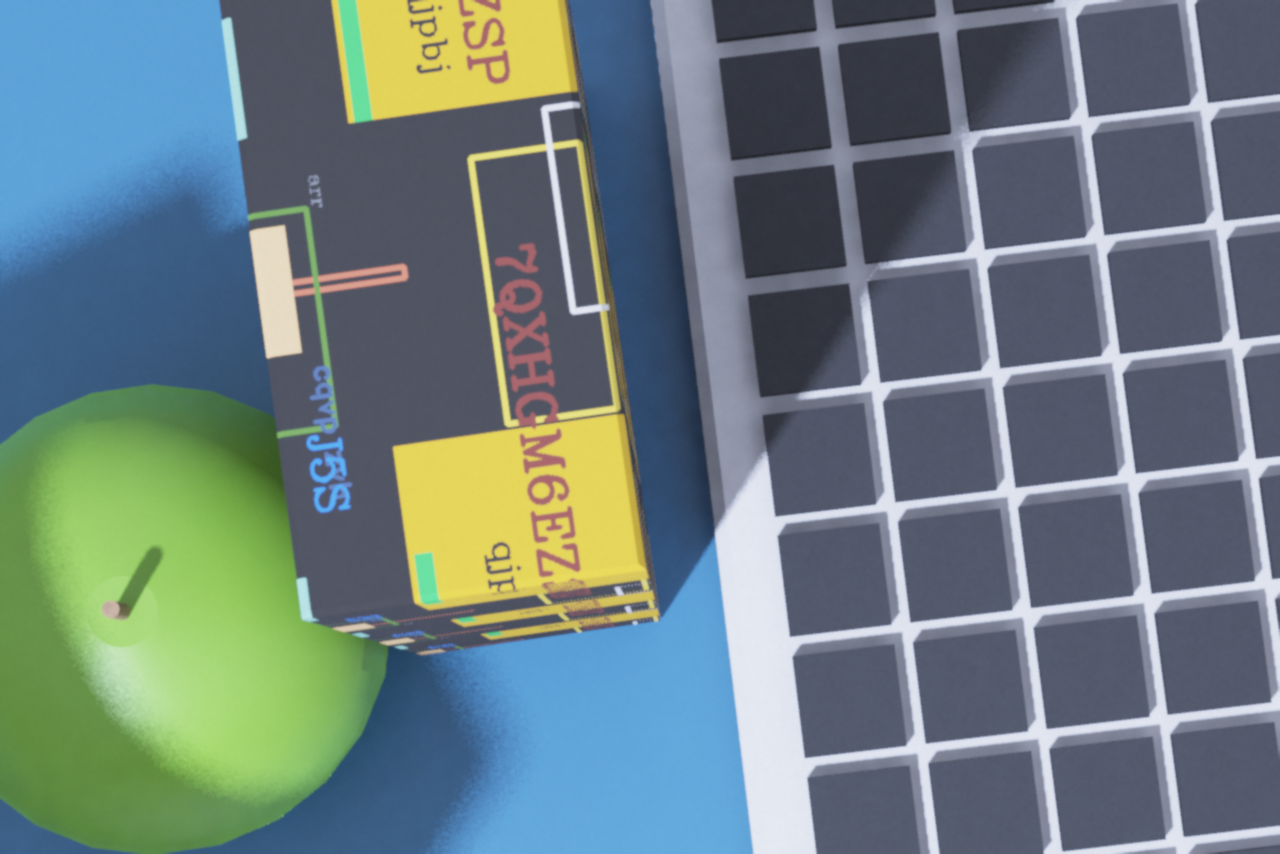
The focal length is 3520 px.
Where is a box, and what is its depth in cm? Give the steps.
Pixel: (438, 319)
Edge pixels: (264, 335), (612, 287)
Span in pixels = sqrt((612 - 264)^2 + (335 - 287)^2) = 351 px
Actual span: about 3.9 cm
Depth = focal length * actual span / span in pixels = 3520 * 3.9 / 351 = 39.1 cm
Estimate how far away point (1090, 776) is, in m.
0.546
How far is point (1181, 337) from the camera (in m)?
0.552
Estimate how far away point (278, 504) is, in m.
0.513
